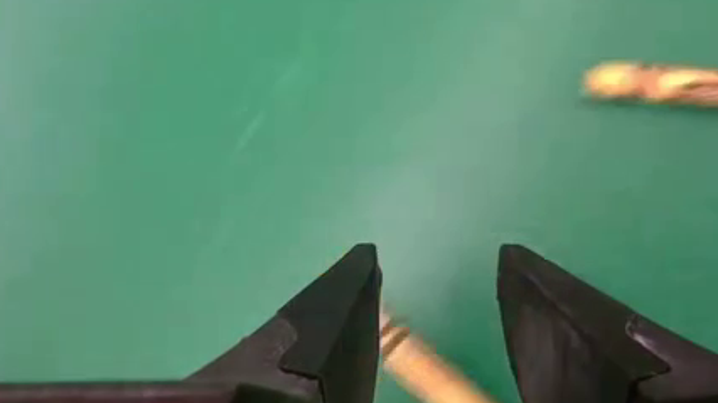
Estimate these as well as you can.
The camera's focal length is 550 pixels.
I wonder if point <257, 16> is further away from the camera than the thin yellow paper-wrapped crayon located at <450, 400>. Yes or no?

yes

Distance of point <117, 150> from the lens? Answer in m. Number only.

0.202

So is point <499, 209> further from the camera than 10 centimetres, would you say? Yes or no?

yes

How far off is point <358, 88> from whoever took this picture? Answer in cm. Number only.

18.0

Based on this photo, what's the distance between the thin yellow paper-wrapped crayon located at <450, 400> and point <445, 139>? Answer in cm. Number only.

7.7

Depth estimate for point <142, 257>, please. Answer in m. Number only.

0.192

